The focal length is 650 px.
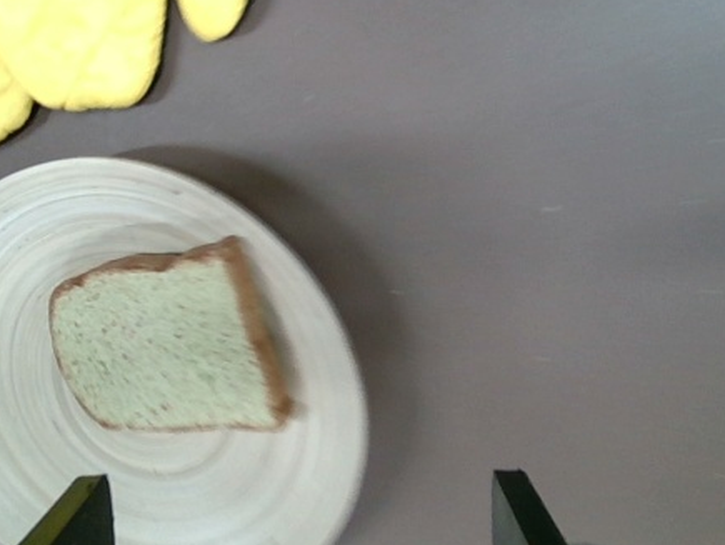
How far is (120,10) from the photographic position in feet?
1.116

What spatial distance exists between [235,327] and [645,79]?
249 millimetres

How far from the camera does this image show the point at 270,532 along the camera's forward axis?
40.1cm

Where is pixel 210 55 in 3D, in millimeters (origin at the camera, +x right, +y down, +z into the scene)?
(-86, -122, 357)

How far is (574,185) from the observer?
34.1 centimetres

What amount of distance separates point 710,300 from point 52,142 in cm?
39.1

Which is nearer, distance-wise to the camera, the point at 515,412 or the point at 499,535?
the point at 499,535

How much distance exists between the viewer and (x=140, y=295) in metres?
0.363

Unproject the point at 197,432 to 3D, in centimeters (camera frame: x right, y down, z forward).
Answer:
(-10.5, 10.1, 41.1)

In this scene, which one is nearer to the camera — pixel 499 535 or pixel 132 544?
pixel 499 535

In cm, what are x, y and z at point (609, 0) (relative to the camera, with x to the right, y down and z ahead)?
(12.2, -13.4, 31.5)

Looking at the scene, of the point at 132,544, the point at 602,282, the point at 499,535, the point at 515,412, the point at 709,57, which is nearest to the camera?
the point at 499,535

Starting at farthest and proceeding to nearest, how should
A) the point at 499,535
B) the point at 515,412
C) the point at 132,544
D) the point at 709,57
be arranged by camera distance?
the point at 132,544
the point at 515,412
the point at 709,57
the point at 499,535

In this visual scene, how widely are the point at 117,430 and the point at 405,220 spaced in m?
0.235

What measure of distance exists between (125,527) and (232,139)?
27.1 centimetres

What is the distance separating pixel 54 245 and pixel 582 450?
335 millimetres

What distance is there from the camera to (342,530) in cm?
42.6

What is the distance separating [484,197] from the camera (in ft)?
1.154

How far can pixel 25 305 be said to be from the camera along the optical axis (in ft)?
1.320

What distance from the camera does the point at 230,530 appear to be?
0.413 m

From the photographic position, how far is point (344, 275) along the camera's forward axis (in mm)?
379

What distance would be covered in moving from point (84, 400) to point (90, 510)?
11.57 inches

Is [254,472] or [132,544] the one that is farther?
[132,544]
